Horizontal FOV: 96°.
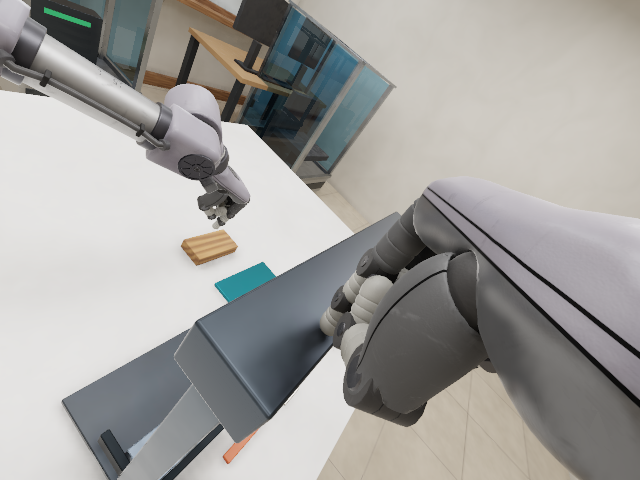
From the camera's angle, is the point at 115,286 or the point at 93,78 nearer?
the point at 93,78

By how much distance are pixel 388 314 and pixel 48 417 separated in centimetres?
56.4

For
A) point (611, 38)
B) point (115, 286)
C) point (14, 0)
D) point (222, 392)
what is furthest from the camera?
point (611, 38)

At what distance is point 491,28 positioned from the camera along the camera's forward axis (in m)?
2.73

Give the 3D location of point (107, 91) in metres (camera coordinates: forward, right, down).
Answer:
(0.280, -0.207, -0.144)

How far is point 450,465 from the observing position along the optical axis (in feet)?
6.02

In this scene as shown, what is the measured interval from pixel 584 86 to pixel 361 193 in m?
2.28

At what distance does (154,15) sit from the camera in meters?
1.96

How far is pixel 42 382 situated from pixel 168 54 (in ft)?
11.44

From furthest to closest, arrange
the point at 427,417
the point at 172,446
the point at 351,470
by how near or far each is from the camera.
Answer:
the point at 427,417 > the point at 351,470 > the point at 172,446

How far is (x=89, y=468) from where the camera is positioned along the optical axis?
394mm

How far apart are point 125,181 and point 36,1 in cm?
203.1

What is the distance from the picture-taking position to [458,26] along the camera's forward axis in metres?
2.85

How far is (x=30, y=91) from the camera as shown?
1789 mm

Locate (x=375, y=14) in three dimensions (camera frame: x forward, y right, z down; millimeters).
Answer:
(3185, 613, -2491)

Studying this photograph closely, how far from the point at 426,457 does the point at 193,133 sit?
2200 mm

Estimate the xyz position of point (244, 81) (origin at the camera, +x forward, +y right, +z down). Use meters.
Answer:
(2.396, -0.627, -1.317)

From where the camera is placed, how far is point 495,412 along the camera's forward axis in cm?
250.1

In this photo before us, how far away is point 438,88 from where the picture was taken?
3052 mm

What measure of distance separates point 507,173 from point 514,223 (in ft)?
11.41

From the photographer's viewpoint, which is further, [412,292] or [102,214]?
[102,214]

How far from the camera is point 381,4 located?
10.280 ft
